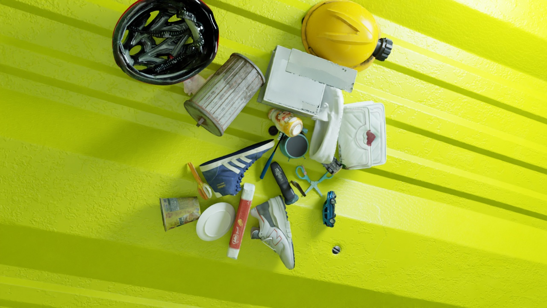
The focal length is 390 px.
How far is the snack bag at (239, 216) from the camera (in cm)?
119.9
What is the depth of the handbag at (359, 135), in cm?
120.7
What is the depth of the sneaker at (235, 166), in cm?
115.8
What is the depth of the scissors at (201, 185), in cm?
115.9
